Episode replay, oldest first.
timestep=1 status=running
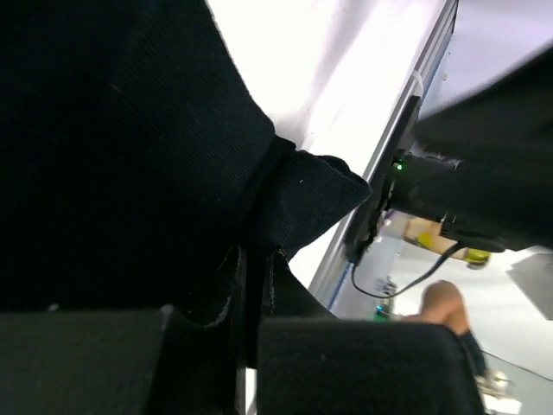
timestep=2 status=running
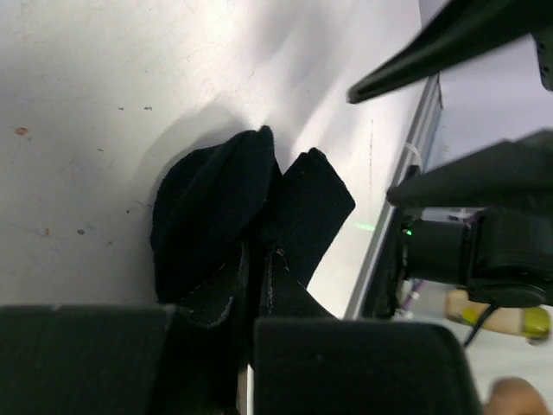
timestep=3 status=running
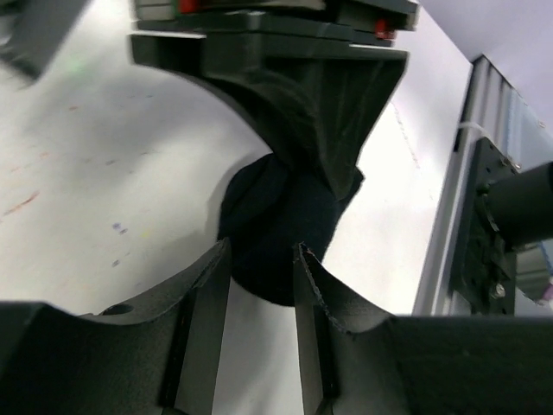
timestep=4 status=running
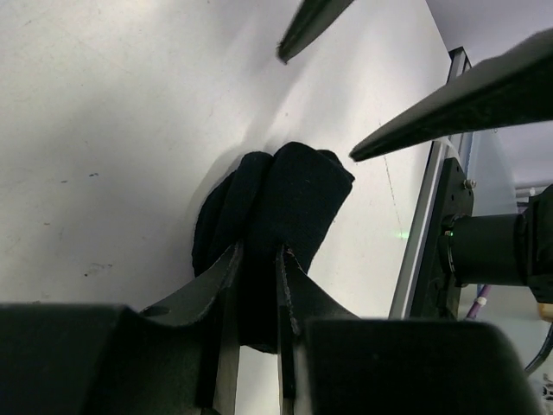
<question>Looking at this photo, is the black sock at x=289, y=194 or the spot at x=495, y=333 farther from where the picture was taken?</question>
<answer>I think the black sock at x=289, y=194.</answer>
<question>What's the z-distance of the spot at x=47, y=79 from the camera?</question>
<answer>That's 11.6 centimetres.</answer>
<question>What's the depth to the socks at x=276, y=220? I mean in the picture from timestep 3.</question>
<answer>It's 16.6 centimetres away.</answer>
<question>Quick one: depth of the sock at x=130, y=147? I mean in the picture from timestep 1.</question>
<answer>Maybe 8.6 centimetres.</answer>
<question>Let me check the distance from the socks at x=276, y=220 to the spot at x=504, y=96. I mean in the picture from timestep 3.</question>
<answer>Approximately 47.5 centimetres.</answer>
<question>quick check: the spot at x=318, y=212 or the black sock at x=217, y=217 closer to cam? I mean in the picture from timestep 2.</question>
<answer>I'd say the black sock at x=217, y=217.</answer>
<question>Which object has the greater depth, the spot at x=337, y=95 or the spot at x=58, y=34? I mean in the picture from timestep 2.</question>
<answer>My answer is the spot at x=337, y=95.</answer>
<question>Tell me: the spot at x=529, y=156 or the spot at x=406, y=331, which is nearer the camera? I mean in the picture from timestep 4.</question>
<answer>That's the spot at x=406, y=331.</answer>
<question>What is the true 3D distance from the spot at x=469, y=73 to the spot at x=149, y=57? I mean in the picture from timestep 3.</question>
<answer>About 46.6 centimetres apart.</answer>
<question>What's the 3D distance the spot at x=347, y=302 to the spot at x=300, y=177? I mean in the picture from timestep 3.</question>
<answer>10.1 centimetres or so.</answer>
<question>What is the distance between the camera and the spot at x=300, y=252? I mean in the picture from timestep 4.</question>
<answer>That's 15.1 centimetres.</answer>
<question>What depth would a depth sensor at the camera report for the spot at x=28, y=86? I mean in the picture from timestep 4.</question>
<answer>Depth: 11.2 centimetres.</answer>
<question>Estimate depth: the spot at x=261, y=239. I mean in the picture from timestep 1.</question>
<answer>It's roughly 14.2 centimetres from the lens.</answer>
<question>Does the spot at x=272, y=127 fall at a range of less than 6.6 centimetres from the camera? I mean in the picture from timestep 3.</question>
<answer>no</answer>
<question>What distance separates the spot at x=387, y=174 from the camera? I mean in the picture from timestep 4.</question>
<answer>Roughly 27.9 centimetres from the viewpoint.</answer>
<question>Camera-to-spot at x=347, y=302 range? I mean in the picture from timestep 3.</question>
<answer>8.4 centimetres or so.</answer>
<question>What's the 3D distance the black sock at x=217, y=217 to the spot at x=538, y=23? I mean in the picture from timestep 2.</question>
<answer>Around 11.2 centimetres, point to point.</answer>
